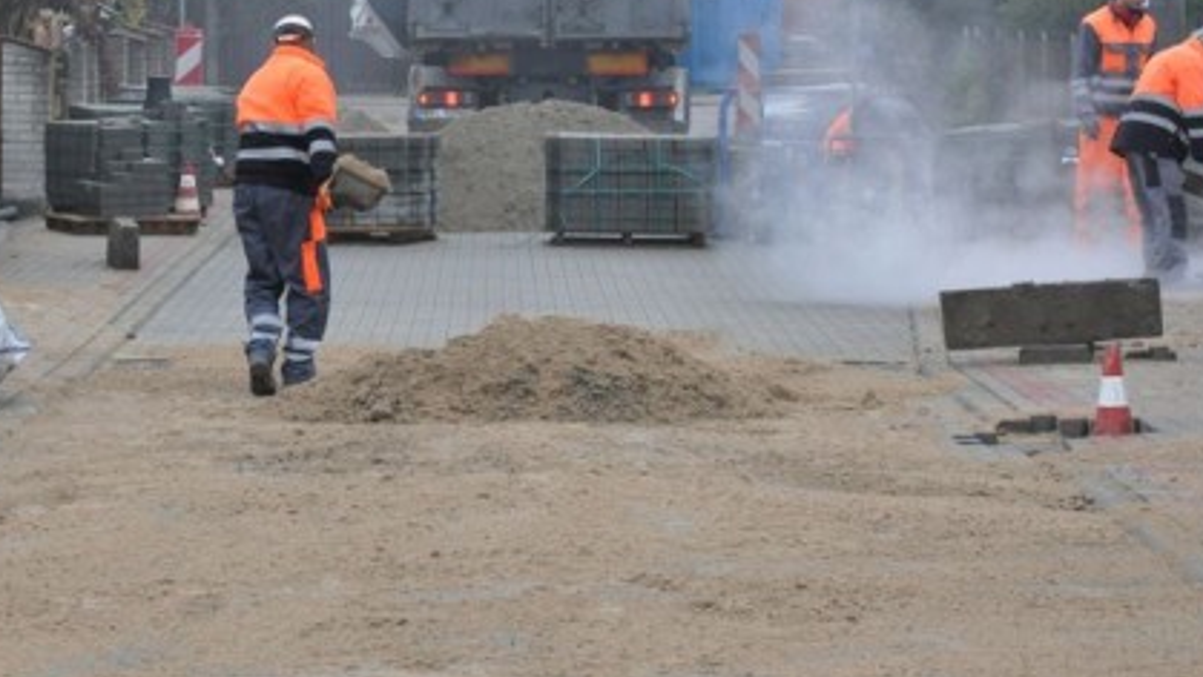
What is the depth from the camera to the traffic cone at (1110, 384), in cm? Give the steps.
Opposite edges: (1113, 342), (1113, 436)
Real span parallel to the image plane ≈ 38.6 cm
Span in the image = 436 - 342 = 94 px
Focal length ≈ 3380 px
Distance = focal length · real span / span in the image = 3380 · 38.6 / 94 = 1388.0 cm
